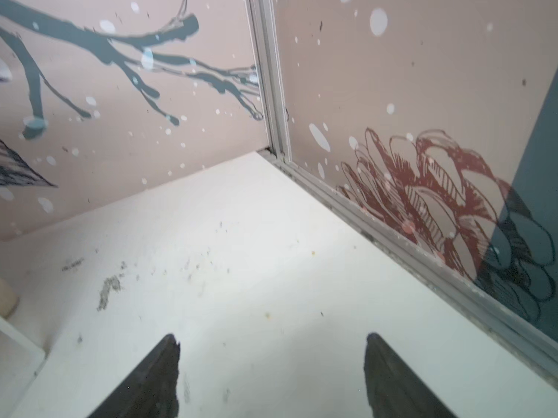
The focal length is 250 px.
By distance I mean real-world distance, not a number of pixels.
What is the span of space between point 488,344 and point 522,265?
88 mm

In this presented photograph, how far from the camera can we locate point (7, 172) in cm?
39.7

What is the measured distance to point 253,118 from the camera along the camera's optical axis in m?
0.542

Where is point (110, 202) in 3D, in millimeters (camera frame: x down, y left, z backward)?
(-13, 332, -480)

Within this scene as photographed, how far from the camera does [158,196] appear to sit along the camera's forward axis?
44.5 centimetres

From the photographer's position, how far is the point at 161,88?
17.59 inches

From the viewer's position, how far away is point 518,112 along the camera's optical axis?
0.190 meters

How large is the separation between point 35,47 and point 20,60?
28mm

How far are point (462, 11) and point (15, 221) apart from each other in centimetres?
66.9

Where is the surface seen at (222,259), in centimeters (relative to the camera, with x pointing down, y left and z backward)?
(5.7, 6.9, -29.9)

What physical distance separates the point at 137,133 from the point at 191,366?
1.337ft

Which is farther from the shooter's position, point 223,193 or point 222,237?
point 223,193

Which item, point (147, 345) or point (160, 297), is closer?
point (147, 345)

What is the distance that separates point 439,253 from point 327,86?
0.854 feet

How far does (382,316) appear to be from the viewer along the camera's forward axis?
0.220m

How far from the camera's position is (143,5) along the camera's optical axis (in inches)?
15.18

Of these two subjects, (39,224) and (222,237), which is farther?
(39,224)

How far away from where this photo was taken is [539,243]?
213 millimetres

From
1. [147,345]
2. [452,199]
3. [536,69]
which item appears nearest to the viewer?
[536,69]

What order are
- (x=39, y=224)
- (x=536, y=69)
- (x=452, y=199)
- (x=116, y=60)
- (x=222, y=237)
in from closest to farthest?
(x=536, y=69)
(x=452, y=199)
(x=222, y=237)
(x=116, y=60)
(x=39, y=224)

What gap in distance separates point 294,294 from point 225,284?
0.077m

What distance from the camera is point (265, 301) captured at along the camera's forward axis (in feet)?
0.811

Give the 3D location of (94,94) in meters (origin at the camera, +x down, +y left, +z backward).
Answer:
(-0.181, 0.311, -0.408)
